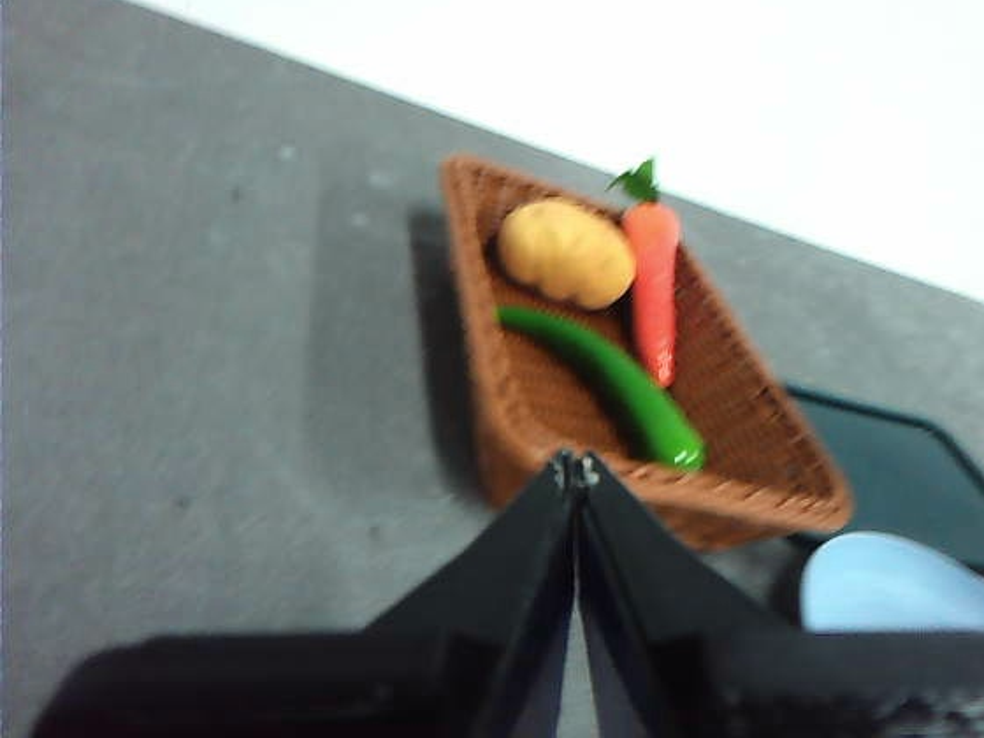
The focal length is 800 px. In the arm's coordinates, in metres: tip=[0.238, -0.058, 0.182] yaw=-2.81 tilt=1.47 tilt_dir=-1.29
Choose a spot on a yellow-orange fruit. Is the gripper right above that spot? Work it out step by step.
Yellow-orange fruit: pixel (566, 252)
Where the gripper would land: below the image
Error right in the image: about 0.040 m
Error up in the image: about 0.355 m
Image right, in the arm's axes = (cos(yaw), sin(yaw)) = (cos(-2.81), sin(-2.81)) = (-0.946, -0.326)
Image up, in the arm's axes = (-sin(yaw), cos(yaw)) = (0.326, -0.946)
Move = error right * image right + error up * image up = 0.040 * (-0.946, -0.326) + 0.355 * (0.326, -0.946) = (0.078, -0.349) m
Target = tip + move = (0.238, -0.058) + (0.078, -0.349) = (0.316, -0.407) m
Length of the move = sqrt(0.078^2 + (-0.349)^2) = 0.358 m
Lined up (within 0.02 m)? 0.358 >= 0.02, so no
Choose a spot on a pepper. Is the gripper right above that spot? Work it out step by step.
Pepper: pixel (607, 380)
Where the gripper would land: below the image
Error right in the image: about 0.078 m
Error up in the image: about 0.270 m
Image right, in the arm's axes = (cos(yaw), sin(yaw)) = (cos(-2.81), sin(-2.81)) = (-0.946, -0.326)
Image up, in the arm's axes = (-sin(yaw), cos(yaw)) = (0.326, -0.946)
Move = error right * image right + error up * image up = 0.078 * (-0.946, -0.326) + 0.270 * (0.326, -0.946) = (0.014, -0.281) m
Target = tip + move = (0.238, -0.058) + (0.014, -0.281) = (0.252, -0.339) m
Length of the move = sqrt(0.014^2 + (-0.281)^2) = 0.281 m
Lined up (within 0.02 m)? 0.281 >= 0.02, so no
